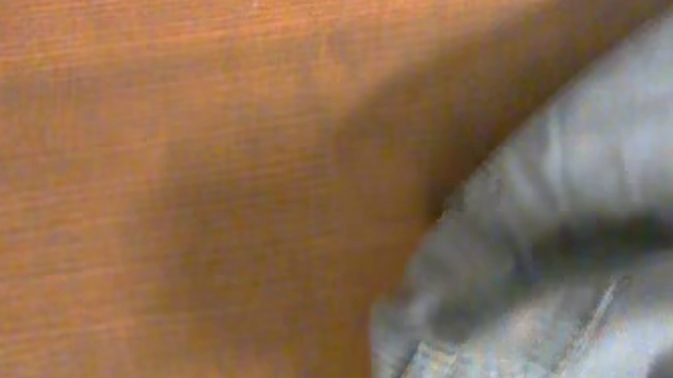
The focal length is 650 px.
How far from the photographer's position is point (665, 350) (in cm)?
17.4

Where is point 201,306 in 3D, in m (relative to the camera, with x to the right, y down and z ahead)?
(-0.050, 0.044, 0.240)

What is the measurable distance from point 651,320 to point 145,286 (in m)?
0.169

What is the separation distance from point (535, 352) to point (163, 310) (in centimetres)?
13.5

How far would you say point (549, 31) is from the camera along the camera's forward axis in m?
0.270

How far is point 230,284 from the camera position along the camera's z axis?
242 mm

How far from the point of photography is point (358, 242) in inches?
9.84

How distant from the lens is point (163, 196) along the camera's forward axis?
0.244 metres

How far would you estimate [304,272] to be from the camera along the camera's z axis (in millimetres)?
246

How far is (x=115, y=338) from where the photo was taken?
0.235 metres

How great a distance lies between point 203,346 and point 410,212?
94mm

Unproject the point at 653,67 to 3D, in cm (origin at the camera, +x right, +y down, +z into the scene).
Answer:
(11.8, -4.5, 24.5)

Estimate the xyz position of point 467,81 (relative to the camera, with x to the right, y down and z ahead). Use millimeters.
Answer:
(52, -42, 263)

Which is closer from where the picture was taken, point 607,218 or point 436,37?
point 607,218

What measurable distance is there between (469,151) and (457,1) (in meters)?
0.061

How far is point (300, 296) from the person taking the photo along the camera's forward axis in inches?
9.63

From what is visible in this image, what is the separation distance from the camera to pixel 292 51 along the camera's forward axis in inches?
10.12

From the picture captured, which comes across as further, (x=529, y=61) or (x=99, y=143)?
(x=529, y=61)

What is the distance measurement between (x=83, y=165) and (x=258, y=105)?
6.8 centimetres

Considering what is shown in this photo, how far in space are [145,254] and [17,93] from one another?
0.075 m

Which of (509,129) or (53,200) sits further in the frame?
(509,129)
